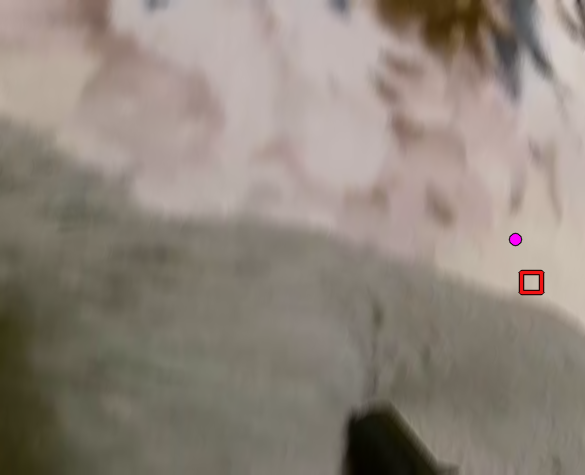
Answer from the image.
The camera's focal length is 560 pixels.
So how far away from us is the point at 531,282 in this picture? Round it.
28 centimetres or so.

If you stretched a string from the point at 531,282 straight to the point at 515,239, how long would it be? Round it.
Best guess: 3 centimetres.

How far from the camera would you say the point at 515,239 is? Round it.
I'd say 28 centimetres.

